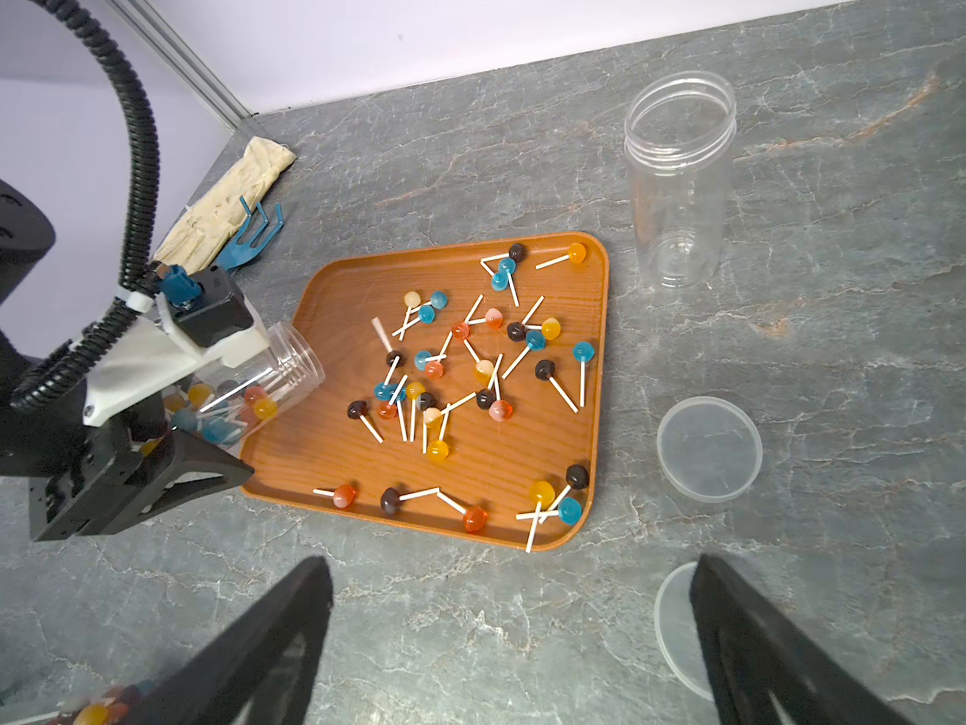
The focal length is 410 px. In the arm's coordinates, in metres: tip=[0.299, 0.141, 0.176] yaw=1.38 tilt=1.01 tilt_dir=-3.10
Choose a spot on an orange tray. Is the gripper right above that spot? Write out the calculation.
Orange tray: pixel (334, 463)
Where the gripper would land: (608, 593)
Offset right in the image ≈ -0.206 m
Offset up in the image ≈ 0.084 m
Image right, in the arm's axes = (cos(yaw), sin(yaw)) = (cos(1.38), sin(1.38)) = (0.190, 0.982)
Image up, in the arm's axes = (-sin(yaw), cos(yaw)) = (-0.982, 0.190)
Move = offset right · image right + offset up · image up = -0.206 · (0.190, 0.982) + 0.084 · (-0.982, 0.190) = (-0.122, -0.186) m
Target = tip + move = (0.299, 0.141) + (-0.122, -0.186) = (0.177, -0.045) m
Length of the move = √((-0.122)² + (-0.186)²) = 0.222 m
Lined up (within 0.02 m)? 0.222 ≥ 0.02, so no
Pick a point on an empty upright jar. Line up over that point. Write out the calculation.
Empty upright jar: pixel (678, 182)
Where the gripper would land: (608, 593)
Offset right in the image ≈ 0.069 m
Offset up in the image ≈ 0.171 m
Image right, in the arm's axes = (cos(yaw), sin(yaw)) = (cos(1.38), sin(1.38)) = (0.190, 0.982)
Image up, in the arm's axes = (-sin(yaw), cos(yaw)) = (-0.982, 0.190)
Move = offset right · image right + offset up · image up = 0.069 · (0.190, 0.982) + 0.171 · (-0.982, 0.190) = (-0.155, 0.100) m
Target = tip + move = (0.299, 0.141) + (-0.155, 0.100) = (0.144, 0.241) m
Length of the move = √((-0.155)² + 0.100²) = 0.184 m
Already lined up (within 0.02 m)? 0.184 ≥ 0.02, so no
